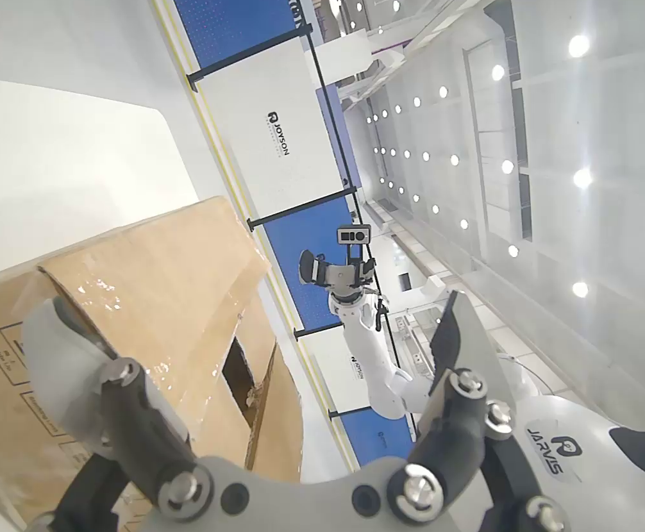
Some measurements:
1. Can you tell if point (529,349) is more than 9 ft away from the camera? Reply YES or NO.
YES
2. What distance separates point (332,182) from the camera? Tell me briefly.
Maybe 9.8 ft.
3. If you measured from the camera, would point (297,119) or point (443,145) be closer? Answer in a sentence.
That's point (297,119).
